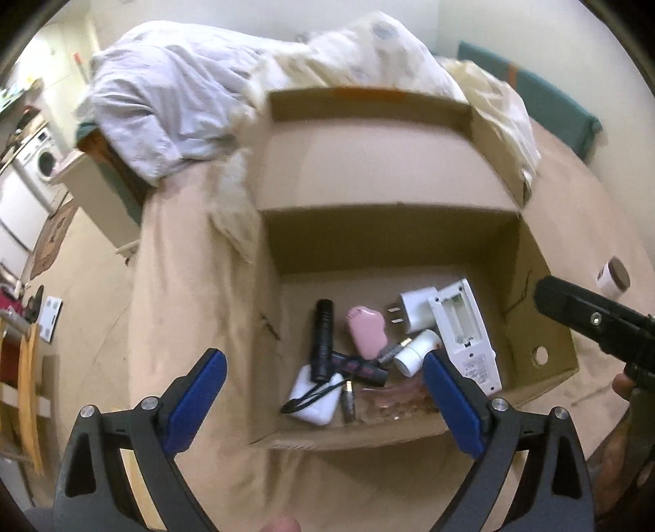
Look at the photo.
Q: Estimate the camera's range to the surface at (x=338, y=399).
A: 0.228 meters.
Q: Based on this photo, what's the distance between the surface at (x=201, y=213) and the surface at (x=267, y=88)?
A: 0.231 meters.
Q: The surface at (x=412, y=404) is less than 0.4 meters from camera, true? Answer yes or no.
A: Yes.
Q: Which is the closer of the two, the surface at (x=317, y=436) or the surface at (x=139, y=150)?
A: The surface at (x=317, y=436).
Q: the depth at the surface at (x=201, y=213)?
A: 0.356 meters.
